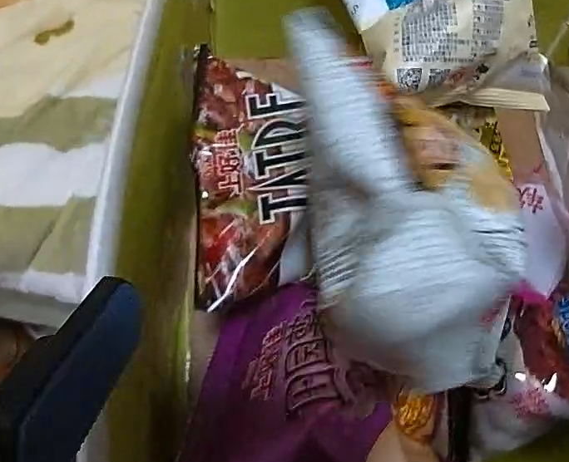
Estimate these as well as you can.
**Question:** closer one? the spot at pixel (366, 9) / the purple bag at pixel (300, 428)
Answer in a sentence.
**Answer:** The purple bag at pixel (300, 428) is nearer.

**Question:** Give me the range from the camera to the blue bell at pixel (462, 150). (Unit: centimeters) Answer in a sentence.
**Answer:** The camera can't see the blue bell from here.

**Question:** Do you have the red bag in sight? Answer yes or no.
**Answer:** Yes

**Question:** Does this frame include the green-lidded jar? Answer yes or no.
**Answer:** No

